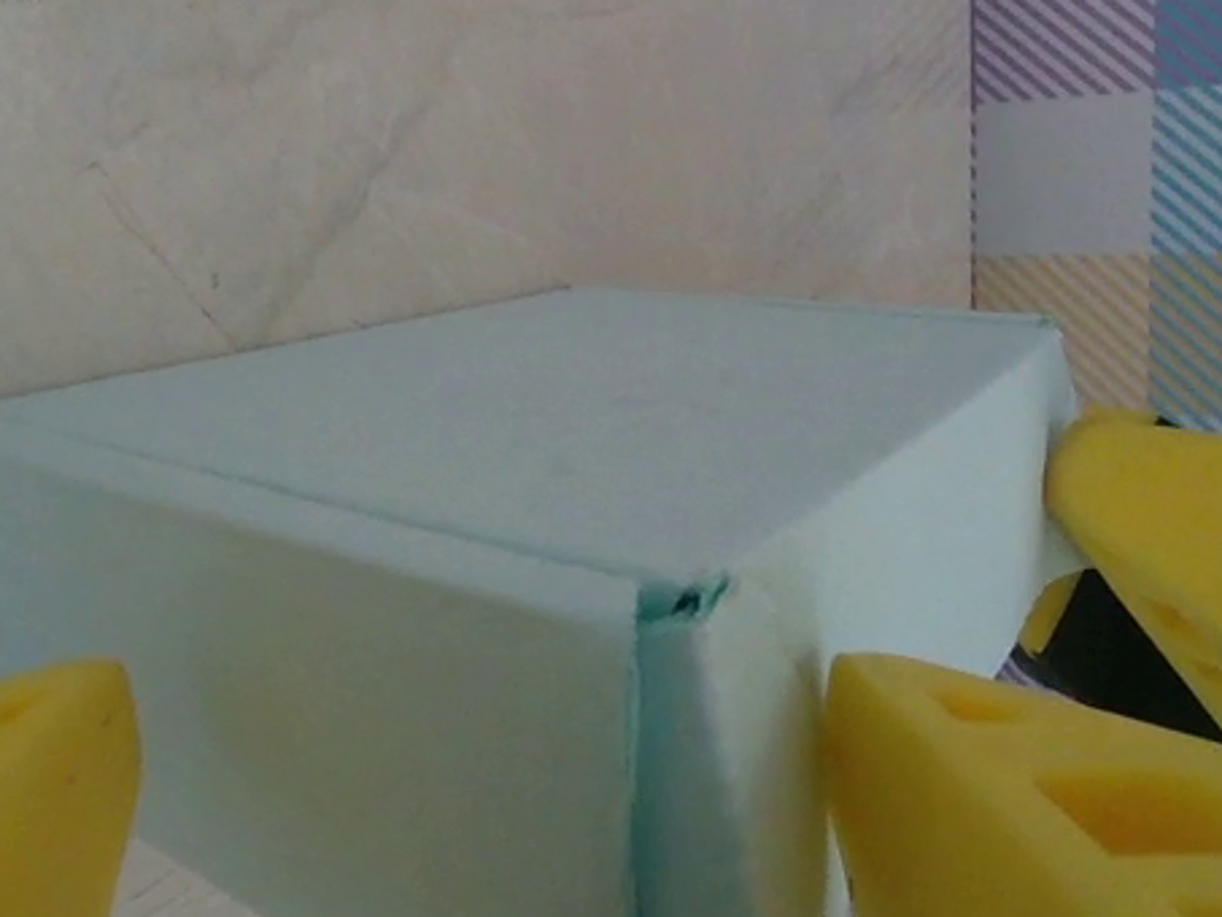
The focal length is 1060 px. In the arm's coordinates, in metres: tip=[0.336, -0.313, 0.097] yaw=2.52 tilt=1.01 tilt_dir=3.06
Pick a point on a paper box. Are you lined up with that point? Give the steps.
Paper box: pixel (476, 600)
Spot straight below the gripper: (473, 714)
Gap right in the picture ≈ -0.009 m
Gap up in the picture ≈ 0.013 m
Picture right, in the arm's axes = (cos(yaw), sin(yaw)) = (cos(2.52), sin(2.52)) = (-0.813, 0.582)
Picture up, in the arm's axes = (-sin(yaw), cos(yaw)) = (-0.582, -0.813)
Move = gap right × picture right + gap up × picture up = -0.009 × (-0.813, 0.582) + 0.013 × (-0.582, -0.813) = (0.000, -0.016) m
Goal = tip + move = (0.336, -0.313) + (0.000, -0.016) = (0.336, -0.329) m
Length of the move = √(0.000² + (-0.016)²) = 0.016 m
Lined up (within 0.02 m)? 0.016 < 0.02, so yes
